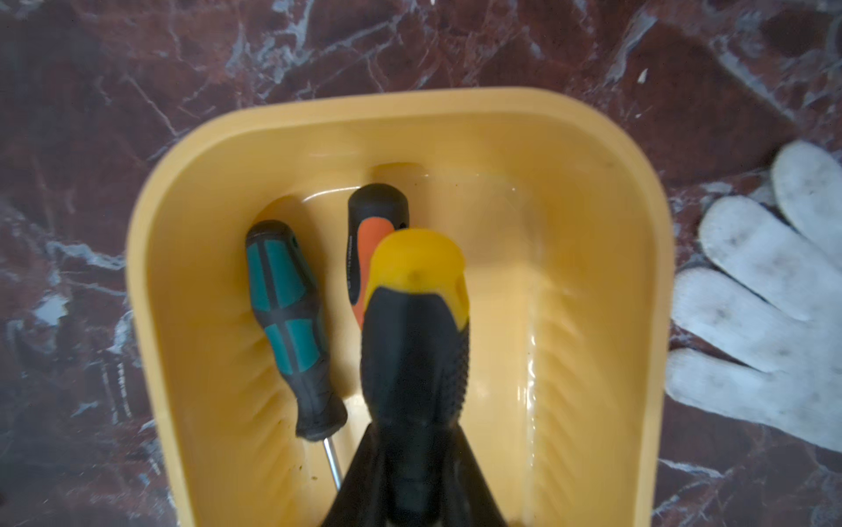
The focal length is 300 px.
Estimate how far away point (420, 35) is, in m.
0.137
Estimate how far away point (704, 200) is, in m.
0.147
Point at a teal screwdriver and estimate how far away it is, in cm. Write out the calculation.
Position in the image: (282, 282)
Edges: (266, 220), (318, 440)
Span in pixels = √((318 - 266)² + (440 - 220)²) = 226 px
Real span ≈ 9.9 cm
Distance = focal length · real span / span in pixels = 300 · 9.9 / 226 = 13.1 cm
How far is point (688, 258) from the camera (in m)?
0.152
